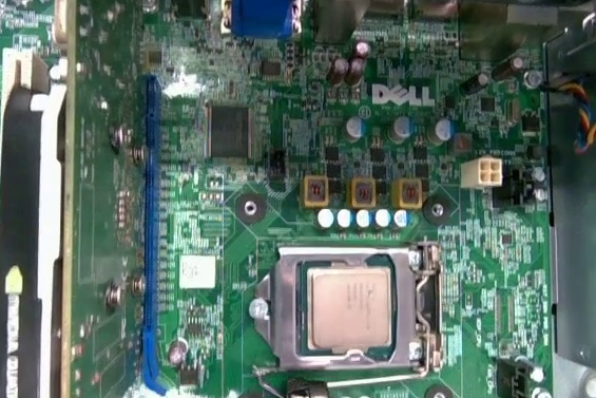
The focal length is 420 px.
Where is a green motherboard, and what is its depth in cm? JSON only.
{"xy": [260, 134], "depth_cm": 16.1}
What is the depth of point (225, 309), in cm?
15.7
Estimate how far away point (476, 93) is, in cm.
17.3
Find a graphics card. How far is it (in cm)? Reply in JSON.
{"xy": [21, 282], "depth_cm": 8.3}
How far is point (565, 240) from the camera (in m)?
0.176
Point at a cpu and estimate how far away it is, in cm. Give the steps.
Pixel: (352, 304)
Edge pixels: (349, 267), (349, 351)
Span in the image = 351 - 267 = 84 px
Real span ≈ 3.1 cm
Depth = focal length · real span / span in the image = 420 · 3.1 / 84 = 15.5 cm
